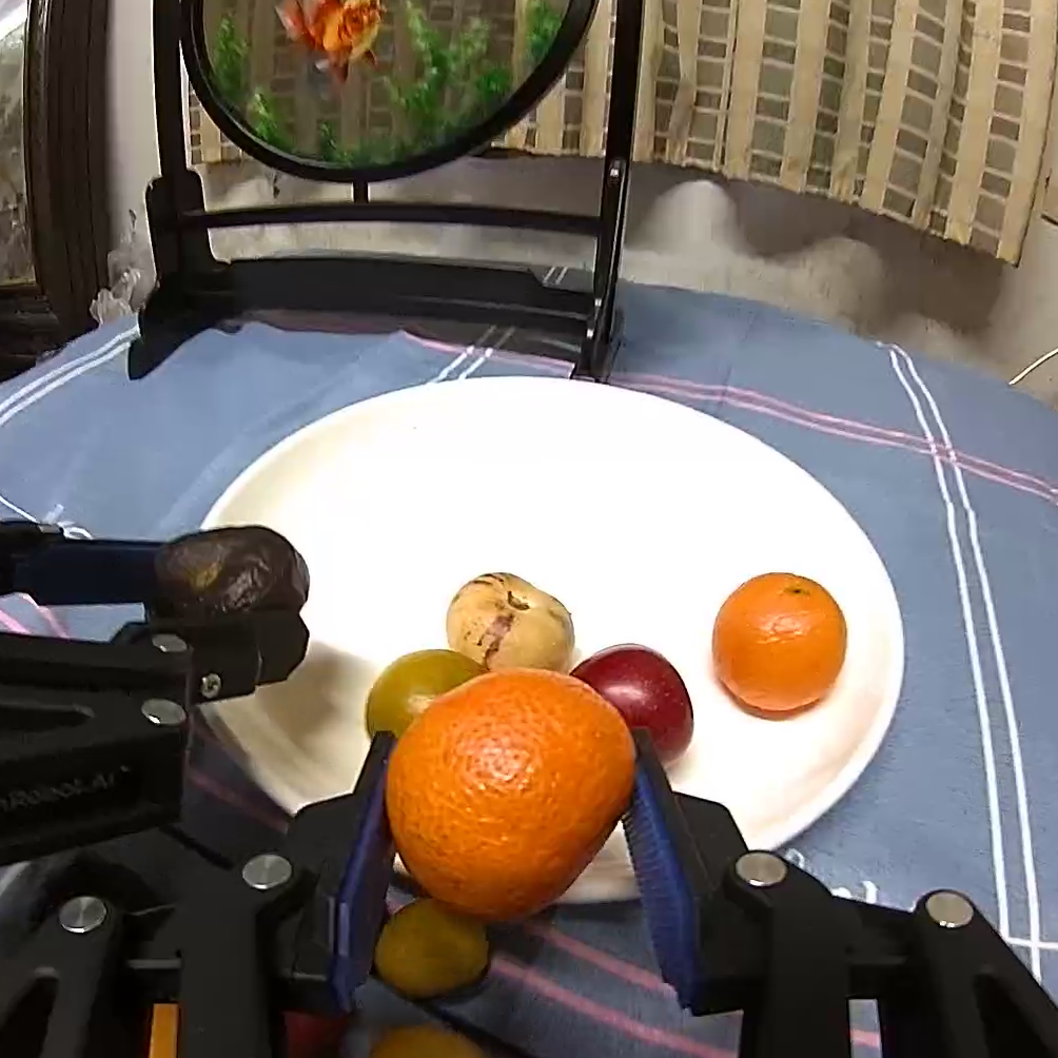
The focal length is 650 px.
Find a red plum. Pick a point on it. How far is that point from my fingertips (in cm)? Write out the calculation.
Where the fingertips would meet: at (522, 762), depth ≈ 12.9 cm
Red plum: at (637, 689), depth ≈ 16.5 cm
Forward = object depth − fingertip depth = 16.5 − 12.9 = 3.6 cm
Right of the fingertips ≈ 3.0 cm
Down from the fingertips ≈ -0.9 cm
Distance = √(forward² + right² + down²) = √(3.6² + 3.0² + (-0.9)²) = 4.8 cm
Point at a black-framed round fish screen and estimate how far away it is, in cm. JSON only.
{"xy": [389, 34], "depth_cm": 28.9}
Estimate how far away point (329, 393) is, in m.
0.367
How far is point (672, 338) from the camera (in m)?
0.433
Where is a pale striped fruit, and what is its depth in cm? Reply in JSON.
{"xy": [510, 621], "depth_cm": 18.7}
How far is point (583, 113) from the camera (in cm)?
69.9
